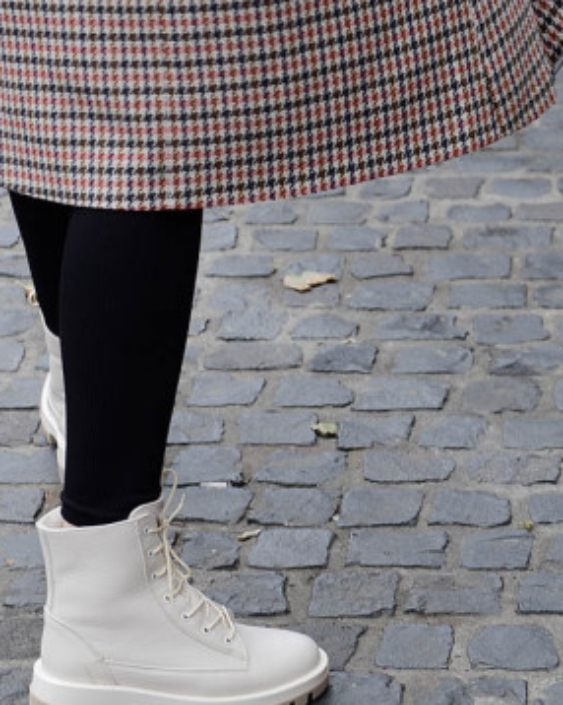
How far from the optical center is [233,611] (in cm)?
494

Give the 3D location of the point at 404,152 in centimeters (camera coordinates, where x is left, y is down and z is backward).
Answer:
(-16, -26, -409)

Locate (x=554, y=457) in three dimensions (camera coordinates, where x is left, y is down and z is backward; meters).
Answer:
(-0.48, 0.19, -5.60)

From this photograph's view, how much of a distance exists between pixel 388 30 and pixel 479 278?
279cm

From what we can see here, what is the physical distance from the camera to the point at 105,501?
4307mm

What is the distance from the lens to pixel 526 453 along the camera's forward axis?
563 centimetres

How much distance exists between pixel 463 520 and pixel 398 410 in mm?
614

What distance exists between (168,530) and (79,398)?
110cm

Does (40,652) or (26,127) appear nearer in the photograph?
(26,127)

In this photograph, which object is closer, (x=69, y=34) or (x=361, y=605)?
(x=69, y=34)

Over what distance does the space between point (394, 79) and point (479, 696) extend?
1010mm

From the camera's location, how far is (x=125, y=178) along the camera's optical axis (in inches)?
155

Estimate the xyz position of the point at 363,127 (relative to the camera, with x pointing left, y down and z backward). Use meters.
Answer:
(-0.10, -0.29, -4.04)

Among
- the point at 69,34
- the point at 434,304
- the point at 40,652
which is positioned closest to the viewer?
the point at 69,34

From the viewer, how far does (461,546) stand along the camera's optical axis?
17.0 feet

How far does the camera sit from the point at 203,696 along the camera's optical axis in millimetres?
4489

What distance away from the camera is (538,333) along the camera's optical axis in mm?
6326

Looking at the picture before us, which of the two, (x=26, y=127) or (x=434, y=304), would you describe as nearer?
(x=26, y=127)

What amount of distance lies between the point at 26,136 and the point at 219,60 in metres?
0.29

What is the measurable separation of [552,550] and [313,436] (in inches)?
29.5

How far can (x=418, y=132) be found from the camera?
13.4 feet

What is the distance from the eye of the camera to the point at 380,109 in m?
4.04

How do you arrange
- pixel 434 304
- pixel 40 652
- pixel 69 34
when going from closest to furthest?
pixel 69 34 → pixel 40 652 → pixel 434 304
